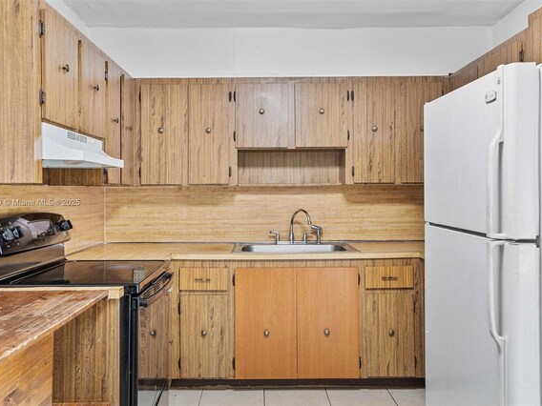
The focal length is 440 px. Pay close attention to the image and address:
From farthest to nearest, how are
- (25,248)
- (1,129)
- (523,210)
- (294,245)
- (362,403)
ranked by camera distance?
(294,245), (362,403), (25,248), (1,129), (523,210)

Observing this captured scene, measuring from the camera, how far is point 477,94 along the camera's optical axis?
1725 millimetres

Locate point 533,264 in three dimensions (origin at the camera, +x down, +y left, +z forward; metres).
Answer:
(0.21, -0.90, 1.54)

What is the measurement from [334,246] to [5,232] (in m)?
2.22

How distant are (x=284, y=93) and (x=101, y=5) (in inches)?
55.6

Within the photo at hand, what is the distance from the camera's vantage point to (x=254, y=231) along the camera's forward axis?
3541mm

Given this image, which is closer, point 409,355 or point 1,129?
point 1,129

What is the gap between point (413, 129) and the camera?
3253 mm

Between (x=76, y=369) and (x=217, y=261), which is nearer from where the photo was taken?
(x=76, y=369)

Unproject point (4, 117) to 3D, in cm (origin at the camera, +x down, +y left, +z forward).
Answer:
(-35, 110, 181)

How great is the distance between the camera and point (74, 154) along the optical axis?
187 cm

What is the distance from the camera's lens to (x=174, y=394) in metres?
2.91

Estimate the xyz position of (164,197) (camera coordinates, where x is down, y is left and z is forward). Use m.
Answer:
(-0.04, 0.85, 3.53)

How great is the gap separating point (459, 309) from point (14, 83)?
6.85 feet

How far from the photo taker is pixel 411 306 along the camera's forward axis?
9.77 feet

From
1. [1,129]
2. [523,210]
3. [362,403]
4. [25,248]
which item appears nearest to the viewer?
[523,210]

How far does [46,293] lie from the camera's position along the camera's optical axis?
6.24 feet

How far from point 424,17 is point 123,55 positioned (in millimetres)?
2319

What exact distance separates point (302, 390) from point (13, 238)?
6.59 feet

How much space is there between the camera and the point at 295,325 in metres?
2.93

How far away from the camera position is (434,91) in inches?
128

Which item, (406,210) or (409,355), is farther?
(406,210)

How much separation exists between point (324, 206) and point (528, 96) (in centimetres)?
210
